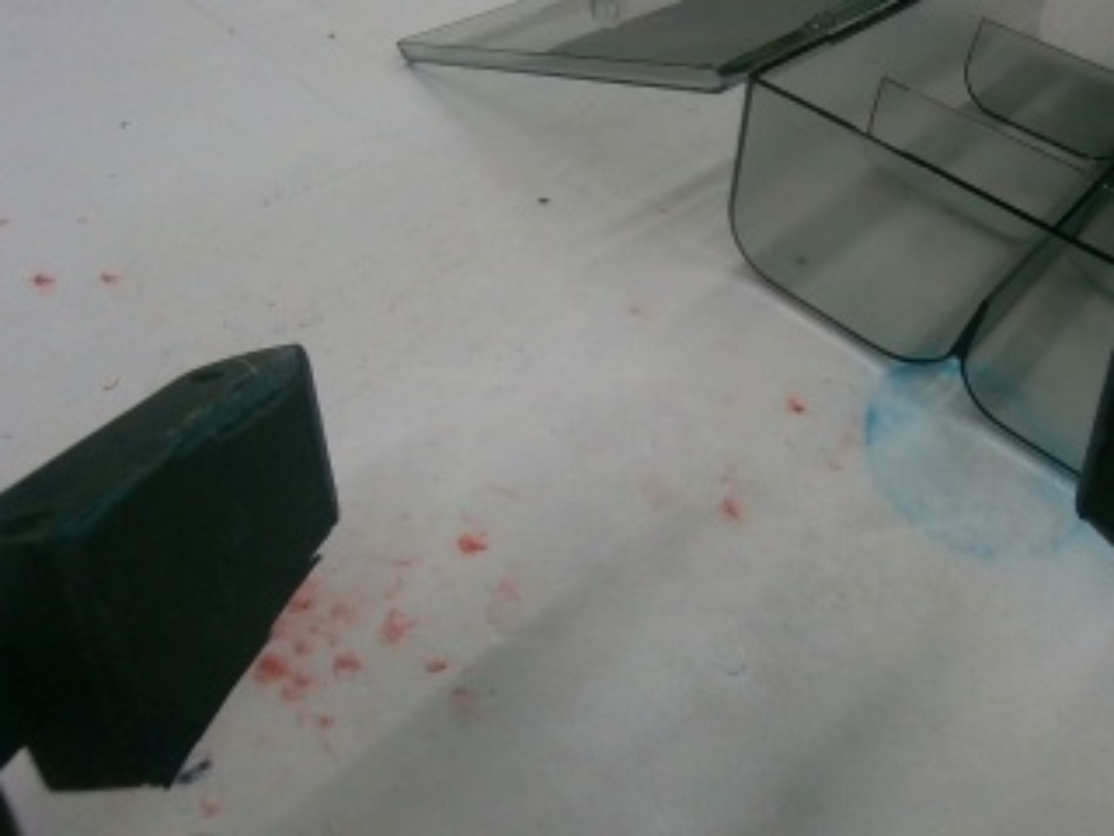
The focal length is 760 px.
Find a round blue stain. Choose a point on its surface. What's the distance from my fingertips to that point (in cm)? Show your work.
Where the fingertips would meet: at (702, 385), depth ≈ 10.8 cm
Round blue stain: at (979, 496), depth ≈ 14.6 cm
Forward = object depth - fingertip depth = 14.6 - 10.8 = 3.8 cm
Right of the fingertips ≈ 5.5 cm
Down from the fingertips ≈ 2.0 cm
Total distance = √(forward² + right² + down²) = √(3.8² + 5.5² + 2.0²) = 7.0 cm
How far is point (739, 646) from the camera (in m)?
0.12
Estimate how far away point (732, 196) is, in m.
0.17
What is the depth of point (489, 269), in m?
0.17
